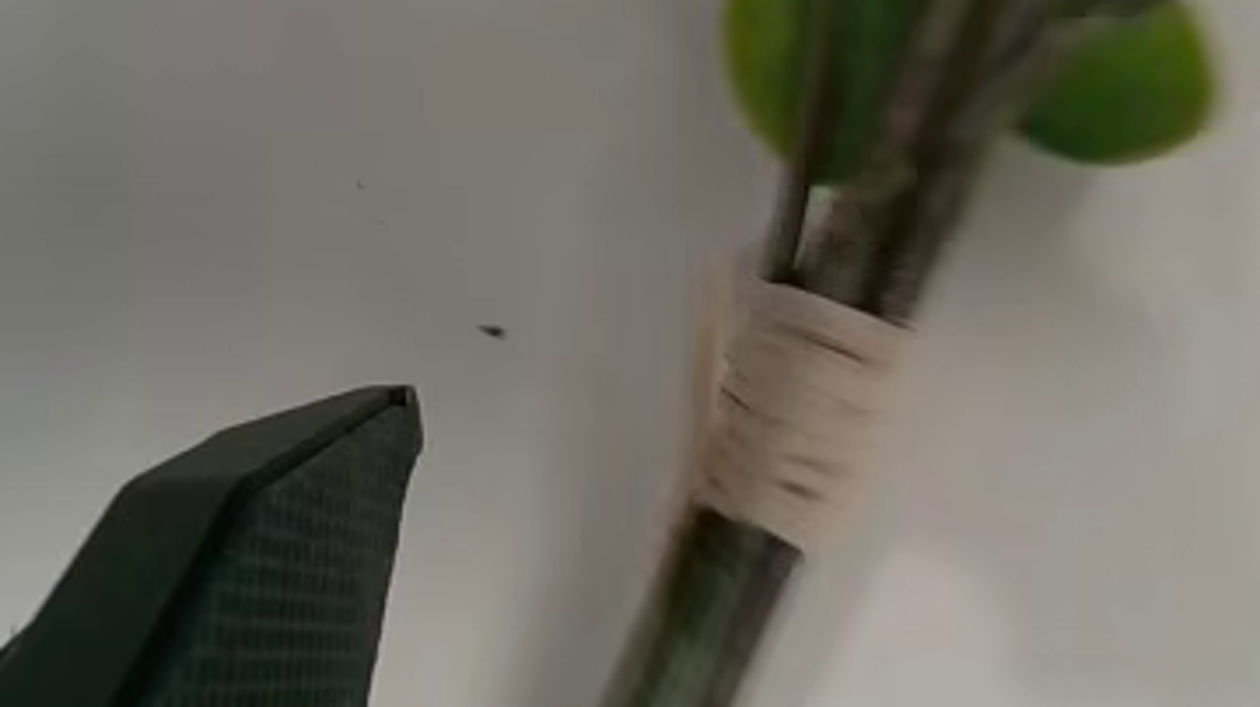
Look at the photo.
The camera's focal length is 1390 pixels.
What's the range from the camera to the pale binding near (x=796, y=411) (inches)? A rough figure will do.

Approx. 5 in

